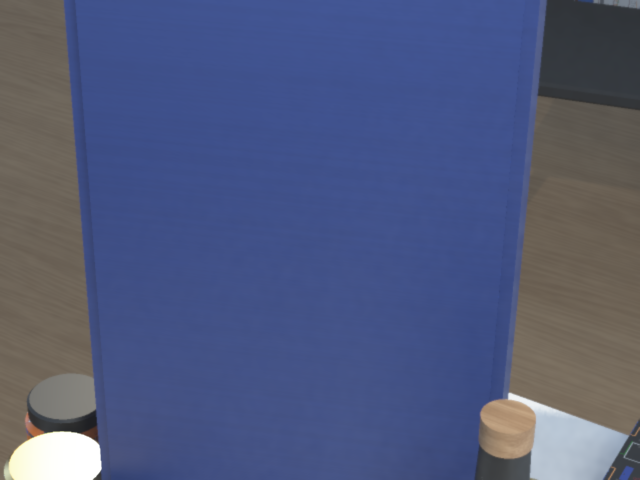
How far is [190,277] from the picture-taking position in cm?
96.2

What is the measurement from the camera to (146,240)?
95.4 cm

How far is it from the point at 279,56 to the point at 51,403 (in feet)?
1.294

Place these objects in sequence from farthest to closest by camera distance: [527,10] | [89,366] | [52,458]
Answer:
1. [89,366]
2. [52,458]
3. [527,10]

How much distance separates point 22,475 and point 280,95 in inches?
14.34

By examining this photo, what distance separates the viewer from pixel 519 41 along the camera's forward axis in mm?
842

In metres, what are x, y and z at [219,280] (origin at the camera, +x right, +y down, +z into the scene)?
(-0.062, 0.025, 0.960)

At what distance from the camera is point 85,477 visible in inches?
42.43

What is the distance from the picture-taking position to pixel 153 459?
41.18 inches

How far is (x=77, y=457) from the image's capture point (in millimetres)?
1096

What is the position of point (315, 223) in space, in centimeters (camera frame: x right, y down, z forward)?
(-0.3, -1.0, 92.6)

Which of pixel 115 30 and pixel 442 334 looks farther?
pixel 442 334

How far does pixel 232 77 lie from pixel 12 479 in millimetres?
362

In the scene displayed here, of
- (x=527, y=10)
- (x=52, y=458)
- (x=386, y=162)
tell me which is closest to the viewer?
(x=527, y=10)

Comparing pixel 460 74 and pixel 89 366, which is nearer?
pixel 460 74

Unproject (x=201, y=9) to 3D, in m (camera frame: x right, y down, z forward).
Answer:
(-0.066, -0.129, 0.866)

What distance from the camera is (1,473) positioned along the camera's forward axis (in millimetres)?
2624

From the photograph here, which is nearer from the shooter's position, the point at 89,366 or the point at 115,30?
the point at 115,30

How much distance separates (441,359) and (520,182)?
0.134 meters

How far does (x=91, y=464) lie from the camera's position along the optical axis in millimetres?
1090

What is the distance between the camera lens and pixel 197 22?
871mm

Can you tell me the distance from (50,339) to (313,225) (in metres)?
2.105

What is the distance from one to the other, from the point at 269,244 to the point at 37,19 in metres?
3.438
